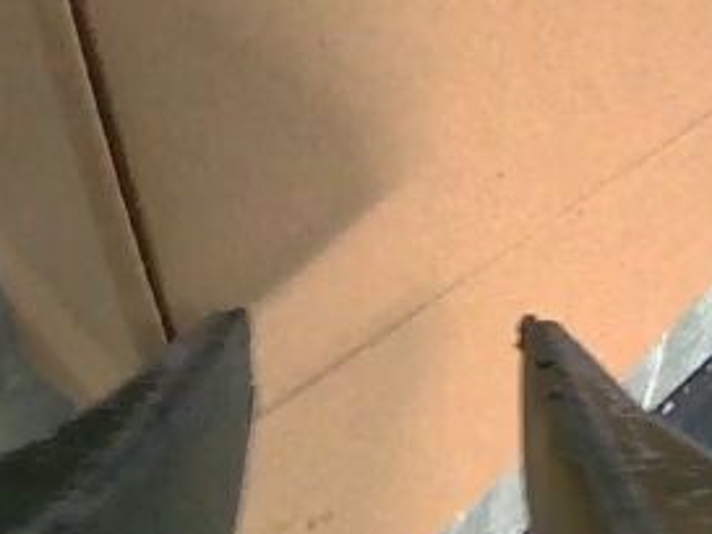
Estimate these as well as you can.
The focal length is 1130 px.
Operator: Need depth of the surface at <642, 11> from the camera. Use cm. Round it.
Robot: About 21 cm from the camera.
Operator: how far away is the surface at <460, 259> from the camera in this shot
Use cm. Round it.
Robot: The depth is 19 cm.
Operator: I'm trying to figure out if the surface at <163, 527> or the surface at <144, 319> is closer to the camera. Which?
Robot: The surface at <163, 527>, it seems.
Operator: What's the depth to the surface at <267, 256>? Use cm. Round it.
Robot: Somewhere near 16 cm.
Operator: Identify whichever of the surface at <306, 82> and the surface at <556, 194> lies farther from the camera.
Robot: My answer is the surface at <556, 194>.
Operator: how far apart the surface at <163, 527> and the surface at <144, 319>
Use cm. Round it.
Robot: Around 6 cm, point to point.
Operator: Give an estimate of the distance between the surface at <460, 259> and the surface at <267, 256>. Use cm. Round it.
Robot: Roughly 4 cm in a straight line.
